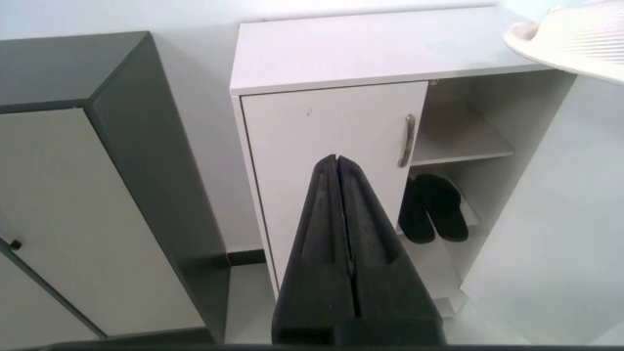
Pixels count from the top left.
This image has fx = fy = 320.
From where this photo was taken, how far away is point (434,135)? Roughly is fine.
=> I'd estimate 0.69 meters.
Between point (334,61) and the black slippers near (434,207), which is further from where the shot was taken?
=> The black slippers near (434,207) is deeper.
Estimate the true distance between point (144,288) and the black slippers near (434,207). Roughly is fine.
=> approx 0.71 meters
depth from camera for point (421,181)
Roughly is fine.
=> It's 0.86 meters away.
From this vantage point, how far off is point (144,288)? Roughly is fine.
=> It's roughly 0.70 meters from the lens.
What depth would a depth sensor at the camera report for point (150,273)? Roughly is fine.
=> Its depth is about 0.66 meters.
